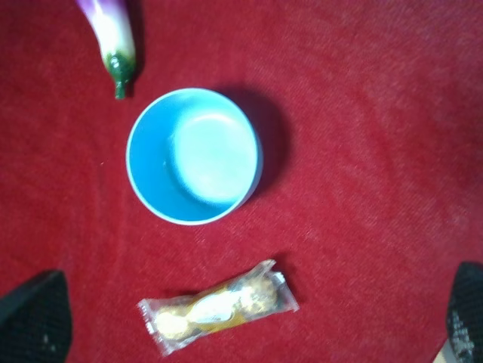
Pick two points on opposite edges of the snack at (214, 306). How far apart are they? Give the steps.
Physical size: about 13.4 cm
Opposite edges: (148, 329), (284, 282)
Apparent size = sqrt((284 - 148)^2 + (329 - 282)^2) = 144 px
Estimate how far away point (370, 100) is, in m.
0.399
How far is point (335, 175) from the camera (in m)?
0.404
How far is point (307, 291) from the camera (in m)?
0.407
